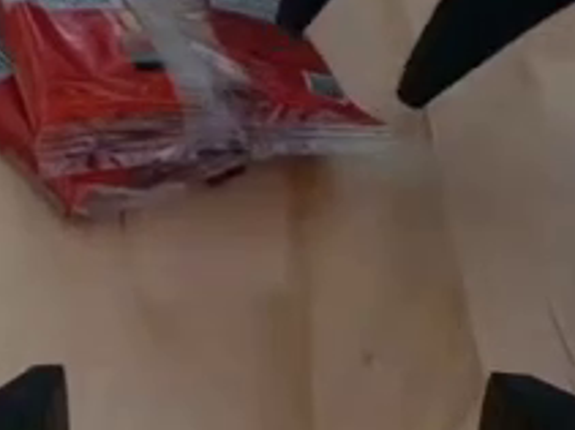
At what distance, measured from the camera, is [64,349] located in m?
0.20

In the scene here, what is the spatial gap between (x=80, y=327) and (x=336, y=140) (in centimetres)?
9.7

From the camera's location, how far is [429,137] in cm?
30.1

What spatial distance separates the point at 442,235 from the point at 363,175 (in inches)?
1.22

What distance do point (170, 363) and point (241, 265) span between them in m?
0.04

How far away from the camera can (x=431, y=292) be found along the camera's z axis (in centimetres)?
25.0

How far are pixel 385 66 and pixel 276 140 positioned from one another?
89 mm

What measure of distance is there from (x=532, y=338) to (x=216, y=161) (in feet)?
0.33

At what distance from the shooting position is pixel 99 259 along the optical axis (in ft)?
0.74

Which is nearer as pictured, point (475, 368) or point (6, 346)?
point (6, 346)

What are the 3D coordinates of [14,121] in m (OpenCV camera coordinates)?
(-0.075, -0.026, 0.237)

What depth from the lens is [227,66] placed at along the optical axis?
0.25 m

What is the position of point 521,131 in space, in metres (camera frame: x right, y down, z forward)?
(0.081, -0.028, 0.318)

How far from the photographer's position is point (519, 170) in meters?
0.30

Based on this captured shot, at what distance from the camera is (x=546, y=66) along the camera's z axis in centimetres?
35.4

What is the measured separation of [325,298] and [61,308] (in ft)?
0.23

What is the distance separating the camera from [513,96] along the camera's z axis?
13.10 inches

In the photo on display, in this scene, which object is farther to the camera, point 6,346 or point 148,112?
point 148,112

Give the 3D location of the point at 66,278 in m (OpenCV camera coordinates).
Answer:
(-0.056, 0.016, 0.219)

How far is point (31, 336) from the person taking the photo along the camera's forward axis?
20.4 centimetres
